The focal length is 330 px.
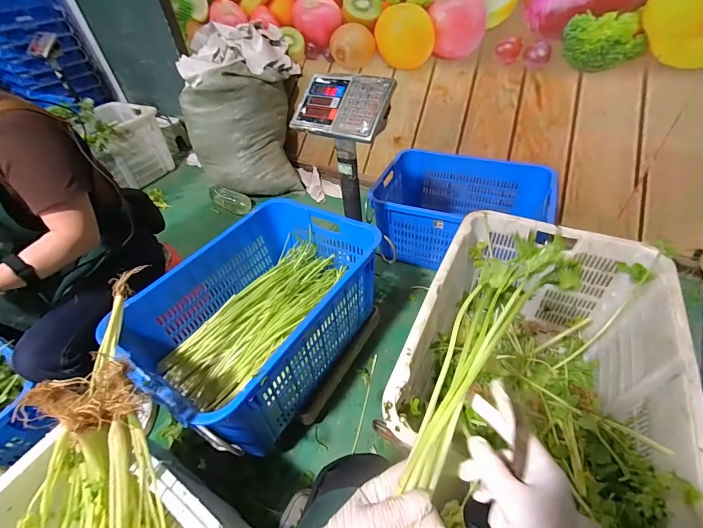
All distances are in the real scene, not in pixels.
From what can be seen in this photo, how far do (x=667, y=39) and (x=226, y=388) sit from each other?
1715mm

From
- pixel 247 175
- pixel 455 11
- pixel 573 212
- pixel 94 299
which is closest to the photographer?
pixel 94 299

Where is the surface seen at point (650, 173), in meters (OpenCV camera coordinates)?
(1.163, -0.352, 1.283)

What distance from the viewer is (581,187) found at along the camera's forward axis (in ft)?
4.383

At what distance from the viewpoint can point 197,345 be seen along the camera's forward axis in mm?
868

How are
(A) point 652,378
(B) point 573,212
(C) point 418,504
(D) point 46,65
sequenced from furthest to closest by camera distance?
(D) point 46,65
(B) point 573,212
(A) point 652,378
(C) point 418,504

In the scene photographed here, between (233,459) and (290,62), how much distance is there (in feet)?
5.195

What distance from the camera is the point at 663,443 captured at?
1.863ft

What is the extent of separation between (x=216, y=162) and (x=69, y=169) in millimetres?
957

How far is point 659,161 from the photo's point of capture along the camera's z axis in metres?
1.245

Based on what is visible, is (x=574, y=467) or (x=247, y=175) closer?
(x=574, y=467)

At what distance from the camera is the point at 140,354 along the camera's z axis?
810 mm

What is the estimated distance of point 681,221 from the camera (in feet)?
3.964

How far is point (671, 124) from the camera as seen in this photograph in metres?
1.175

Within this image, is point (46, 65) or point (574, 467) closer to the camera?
point (574, 467)

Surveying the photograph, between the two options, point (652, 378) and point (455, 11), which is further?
point (455, 11)

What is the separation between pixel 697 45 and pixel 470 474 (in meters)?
1.496

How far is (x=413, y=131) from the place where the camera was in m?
1.461

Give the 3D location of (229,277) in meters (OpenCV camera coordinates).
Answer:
(-0.364, 0.039, 0.983)

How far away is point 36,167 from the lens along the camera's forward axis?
65.9cm

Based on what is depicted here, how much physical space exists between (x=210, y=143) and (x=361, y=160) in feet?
2.361

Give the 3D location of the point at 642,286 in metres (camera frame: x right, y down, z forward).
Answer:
(0.718, 0.056, 0.813)

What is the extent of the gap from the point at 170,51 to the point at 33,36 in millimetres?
751
